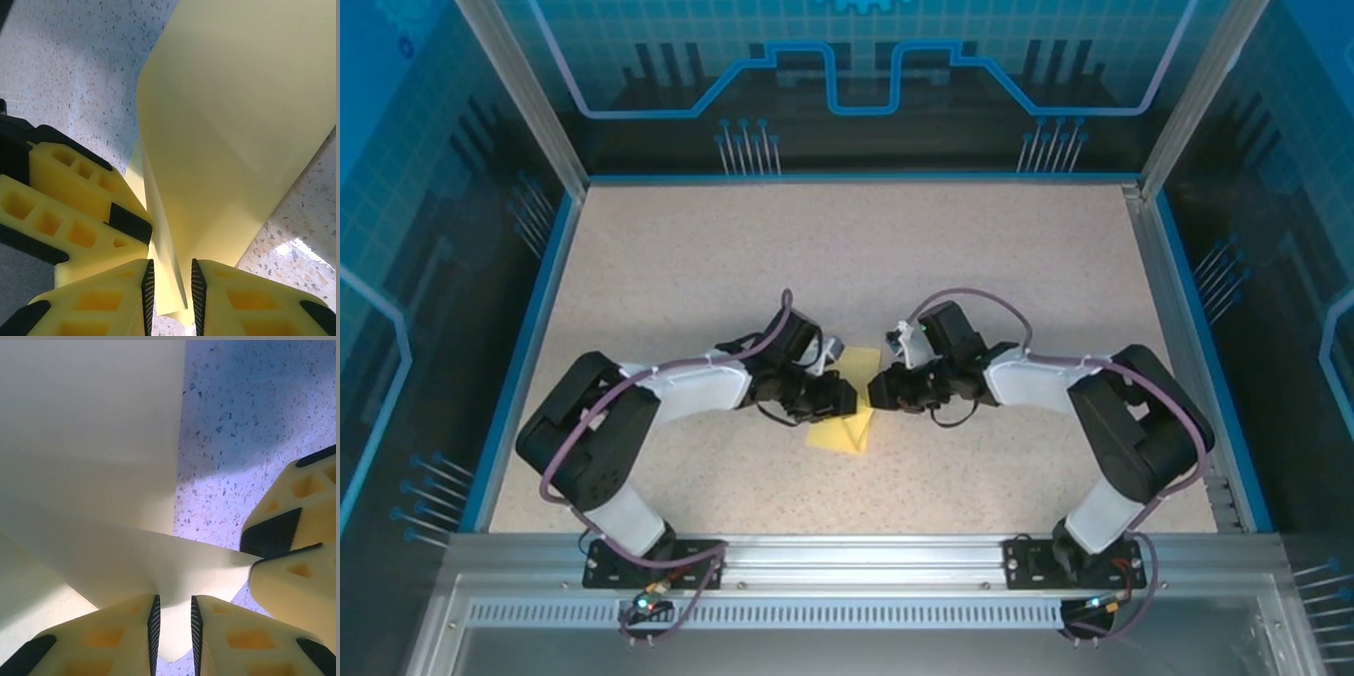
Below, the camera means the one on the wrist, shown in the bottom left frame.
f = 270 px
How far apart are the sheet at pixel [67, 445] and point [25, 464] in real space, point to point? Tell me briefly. Somewhere around 1.4 centimetres.
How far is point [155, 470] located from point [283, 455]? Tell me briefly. About 10.7 centimetres apart.
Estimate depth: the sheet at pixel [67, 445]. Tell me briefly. Roughly 8.8 centimetres.
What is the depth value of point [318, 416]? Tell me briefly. It's about 19.8 centimetres away.
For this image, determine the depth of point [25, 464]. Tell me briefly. Roughly 8.1 centimetres.
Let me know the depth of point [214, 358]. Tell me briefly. The depth is 11.7 centimetres.
